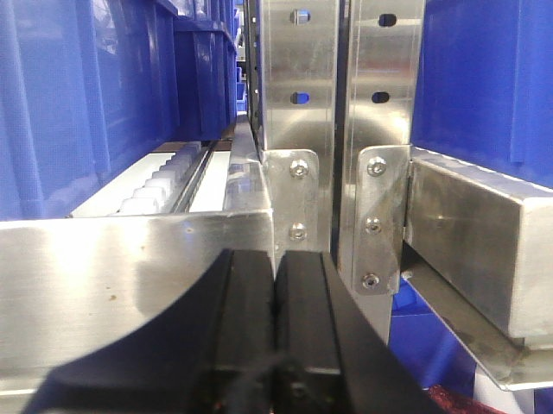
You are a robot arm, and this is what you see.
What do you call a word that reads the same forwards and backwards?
A palindrome
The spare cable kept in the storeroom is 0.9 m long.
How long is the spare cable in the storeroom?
0.9 m
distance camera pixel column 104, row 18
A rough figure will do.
Estimated at 31 cm.
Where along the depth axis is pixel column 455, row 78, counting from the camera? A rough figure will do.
That's 37 cm.
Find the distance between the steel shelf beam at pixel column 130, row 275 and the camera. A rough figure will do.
About 18 cm.
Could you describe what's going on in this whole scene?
The camera looks at a shiny metal frame with upright posts, horizontal beams and bolted joints. Blue panels or bins stand on both sides, and a row of white pieces runs along the left. Dark, blurry gripper fingers reach in from the bottom, and a bit of something red shows low on the right.
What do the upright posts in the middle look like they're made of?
Shiny metal, probably steel
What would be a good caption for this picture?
A dark gripper faces a bolted metal frame flanked by blue panels.
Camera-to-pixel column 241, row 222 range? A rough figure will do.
15 cm from the camera.
